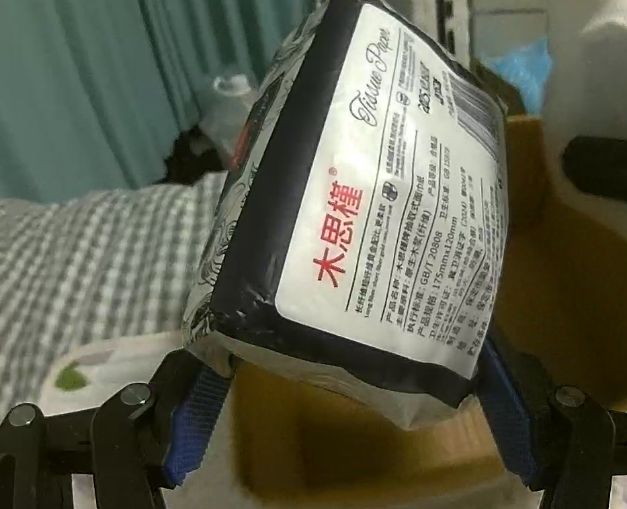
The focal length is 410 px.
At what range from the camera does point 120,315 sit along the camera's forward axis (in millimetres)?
282

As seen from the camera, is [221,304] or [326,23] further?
[326,23]

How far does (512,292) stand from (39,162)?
98.9 cm

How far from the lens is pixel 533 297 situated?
250 millimetres

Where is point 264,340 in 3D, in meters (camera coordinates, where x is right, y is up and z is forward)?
(-0.009, -0.016, 0.075)

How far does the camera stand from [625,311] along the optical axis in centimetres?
19.1

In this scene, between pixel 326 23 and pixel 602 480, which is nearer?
pixel 602 480

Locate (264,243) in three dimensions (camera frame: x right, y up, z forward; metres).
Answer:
(-0.009, 0.002, 0.077)

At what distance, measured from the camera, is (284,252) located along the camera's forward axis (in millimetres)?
77

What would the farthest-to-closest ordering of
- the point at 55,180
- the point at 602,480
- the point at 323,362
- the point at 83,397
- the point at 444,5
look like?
1. the point at 444,5
2. the point at 55,180
3. the point at 83,397
4. the point at 323,362
5. the point at 602,480

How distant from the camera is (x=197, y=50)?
1698 millimetres

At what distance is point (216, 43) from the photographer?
171.1 centimetres

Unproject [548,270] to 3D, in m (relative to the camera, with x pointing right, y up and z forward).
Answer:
(0.164, -0.016, 0.258)

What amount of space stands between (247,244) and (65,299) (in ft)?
1.005

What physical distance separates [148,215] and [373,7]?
322mm

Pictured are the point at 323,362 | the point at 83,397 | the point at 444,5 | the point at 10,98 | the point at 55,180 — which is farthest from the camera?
the point at 444,5

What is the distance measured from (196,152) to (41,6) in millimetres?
1030

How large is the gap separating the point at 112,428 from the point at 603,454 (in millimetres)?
95

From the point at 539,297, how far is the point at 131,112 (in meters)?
1.493

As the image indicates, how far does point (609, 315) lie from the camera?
0.668ft

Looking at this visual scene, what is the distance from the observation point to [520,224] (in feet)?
0.887

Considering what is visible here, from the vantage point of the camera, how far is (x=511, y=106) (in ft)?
4.556

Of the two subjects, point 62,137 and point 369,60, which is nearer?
point 369,60
